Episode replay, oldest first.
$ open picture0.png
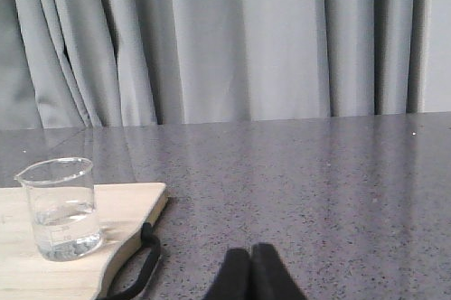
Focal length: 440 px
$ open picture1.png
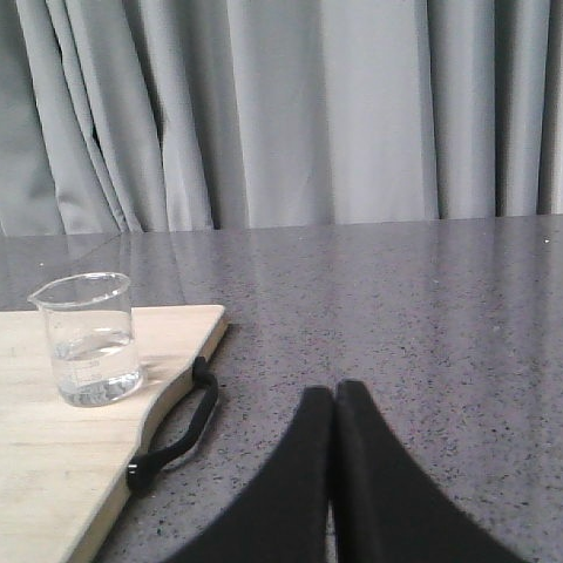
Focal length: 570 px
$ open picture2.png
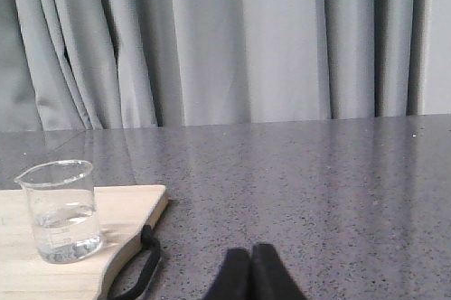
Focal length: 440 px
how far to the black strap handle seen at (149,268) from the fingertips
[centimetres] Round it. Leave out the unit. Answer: 21
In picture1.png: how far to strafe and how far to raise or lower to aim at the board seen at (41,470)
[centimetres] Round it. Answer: 13 left and 10 down
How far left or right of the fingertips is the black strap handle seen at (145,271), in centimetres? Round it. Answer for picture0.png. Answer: 7 left
